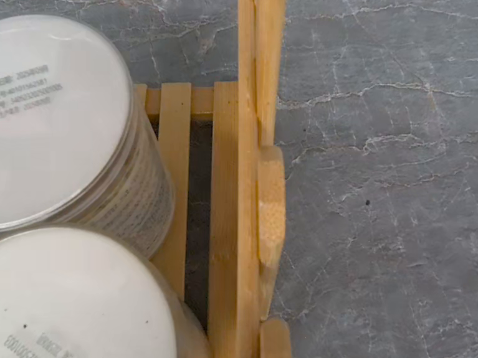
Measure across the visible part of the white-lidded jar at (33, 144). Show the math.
Real span ≈ 8.3 cm
Endpoints: (26, 226), (45, 15)
Span in pixels = √((45 - 26)² + (226 - 15)²) = 212 px
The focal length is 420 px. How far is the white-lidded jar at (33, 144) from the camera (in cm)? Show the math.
Depth = focal length · real span / span in pixels = 420 · 8.3 / 212 = 16.4 cm
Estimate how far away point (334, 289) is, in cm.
25.0
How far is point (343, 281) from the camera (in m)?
0.252
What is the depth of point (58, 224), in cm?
13.6
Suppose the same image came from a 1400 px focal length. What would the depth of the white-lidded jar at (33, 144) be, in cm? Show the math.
Depth = focal length · real span / span in pixels = 1400 · 8.3 / 212 = 54.8 cm
